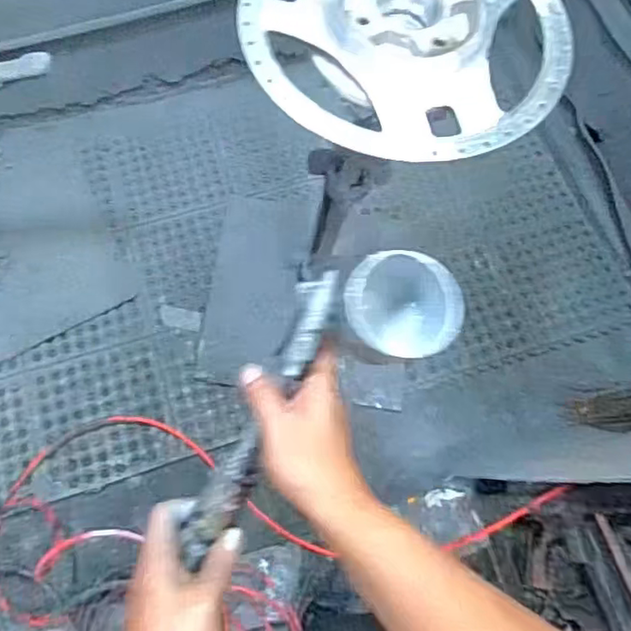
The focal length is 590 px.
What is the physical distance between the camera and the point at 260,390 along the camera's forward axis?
0.475m

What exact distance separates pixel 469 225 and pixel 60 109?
3.890ft

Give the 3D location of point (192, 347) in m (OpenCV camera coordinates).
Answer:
(-0.311, 0.070, 1.446)

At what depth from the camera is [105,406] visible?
138.0 centimetres

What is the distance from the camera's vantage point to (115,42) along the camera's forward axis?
148.5 centimetres

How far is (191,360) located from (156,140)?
651mm

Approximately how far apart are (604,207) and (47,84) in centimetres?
154.9

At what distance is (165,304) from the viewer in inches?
57.96

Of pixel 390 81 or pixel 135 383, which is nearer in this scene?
pixel 390 81

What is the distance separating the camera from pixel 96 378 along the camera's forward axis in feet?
4.577

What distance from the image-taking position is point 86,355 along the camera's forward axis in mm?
1405

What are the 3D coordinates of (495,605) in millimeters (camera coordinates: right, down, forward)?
(110, 180, 425)

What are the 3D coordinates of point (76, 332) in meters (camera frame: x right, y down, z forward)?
(-0.596, 0.037, 1.417)

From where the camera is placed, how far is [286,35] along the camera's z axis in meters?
0.601

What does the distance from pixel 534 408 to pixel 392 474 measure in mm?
397

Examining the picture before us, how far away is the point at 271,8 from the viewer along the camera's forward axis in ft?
1.972

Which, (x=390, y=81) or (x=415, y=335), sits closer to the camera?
(x=415, y=335)

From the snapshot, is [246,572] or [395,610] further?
[246,572]

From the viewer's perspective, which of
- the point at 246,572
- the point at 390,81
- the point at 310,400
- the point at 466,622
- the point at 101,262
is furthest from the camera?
the point at 101,262

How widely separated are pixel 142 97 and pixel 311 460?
4.813 ft

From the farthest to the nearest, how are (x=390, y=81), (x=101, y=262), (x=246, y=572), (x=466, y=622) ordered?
(x=101, y=262) > (x=246, y=572) > (x=390, y=81) > (x=466, y=622)

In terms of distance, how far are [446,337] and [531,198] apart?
135.4 cm

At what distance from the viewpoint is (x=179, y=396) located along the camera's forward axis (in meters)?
1.402
